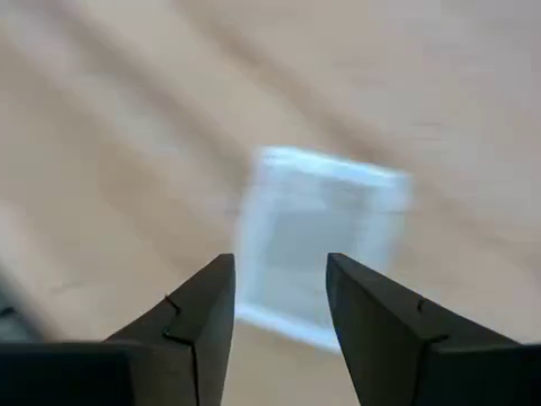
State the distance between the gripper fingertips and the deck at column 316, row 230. Around 9.0 centimetres.
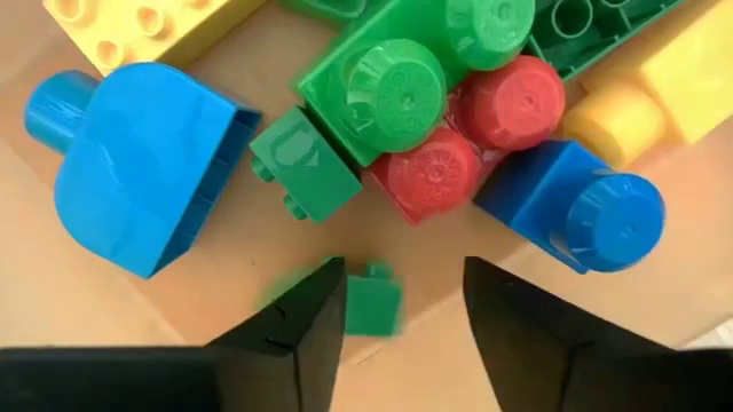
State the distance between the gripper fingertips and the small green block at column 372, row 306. Around 3.4 centimetres.
